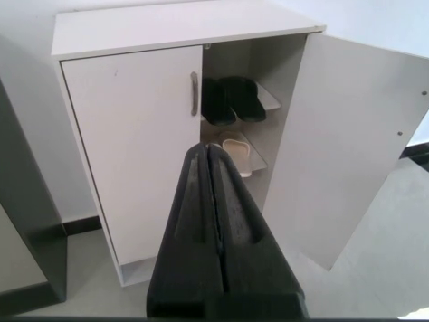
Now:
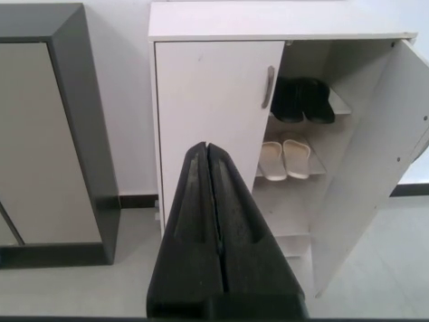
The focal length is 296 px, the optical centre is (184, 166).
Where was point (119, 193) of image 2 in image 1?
[62, 220]
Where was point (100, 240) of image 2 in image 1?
[44, 279]
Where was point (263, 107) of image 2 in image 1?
[193, 114]
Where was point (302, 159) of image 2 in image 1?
[243, 157]
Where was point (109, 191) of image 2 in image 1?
[47, 221]
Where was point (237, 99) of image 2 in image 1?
[164, 110]
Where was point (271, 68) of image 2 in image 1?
[193, 74]
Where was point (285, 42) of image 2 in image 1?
[203, 46]
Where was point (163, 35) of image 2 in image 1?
[69, 53]
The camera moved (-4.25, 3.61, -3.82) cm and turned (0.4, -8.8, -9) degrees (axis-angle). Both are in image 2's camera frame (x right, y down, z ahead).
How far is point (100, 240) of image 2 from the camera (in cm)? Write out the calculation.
In image 1: (44, 279)
Lens distortion: small
Corrected for the turn = (44, 279) rotated by (-0.4, 8.8, 9) degrees = (81, 256)
Disparity in x = 81 - 100 = -19 px
Pixels from centre = 81 - 184 = -103 px
Depth = (focal length * move right - pixels from centre * move ahead) / disparity = (296 * (-4.25) - (-103) * (-3.82)) / (-19) = (-1258 - 393.46) / (-19) = -1651.46 / (-19) = 86.9 cm
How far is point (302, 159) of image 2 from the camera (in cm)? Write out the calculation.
In image 1: (243, 157)
Lens distortion: small
Corrected for the turn = (243, 157) rotated by (-0.4, 8.8, 9) degrees = (293, 172)
Disparity in y = 172 - 159 = 13 px
Pixels from centre = 172 - 166 = 6 px
Depth = (focal length * move down - pixels from centre * move ahead) / disparity = (296 * 3.61 - 6 * (-3.82)) / 13 = (1068.56 - (-22.92)) / 13 = 1091.48 / 13 = 84.0 cm
